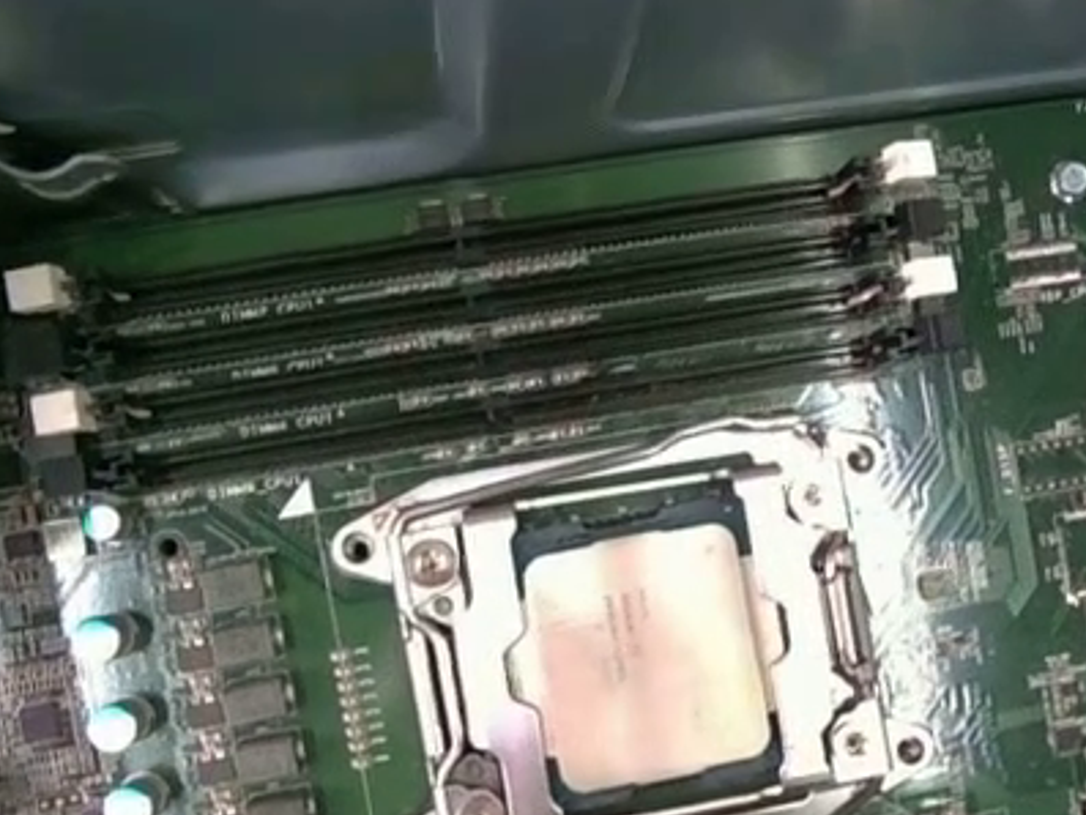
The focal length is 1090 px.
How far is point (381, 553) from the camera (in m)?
0.192
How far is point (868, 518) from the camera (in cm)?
20.5
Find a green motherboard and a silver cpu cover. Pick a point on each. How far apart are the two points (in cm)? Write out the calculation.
Green motherboard: at (299, 438), depth ≈ 18.9 cm
Silver cpu cover: at (641, 655), depth ≈ 19.1 cm
Gap across the image ≈ 7.0 cm
Depth gap = 19.1 - 18.9 = 0.2 cm
Total distance = √(gap across the image² + depth gap²) = √(7.0² + 0.2²) = 7.0 cm
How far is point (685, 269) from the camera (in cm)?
19.8
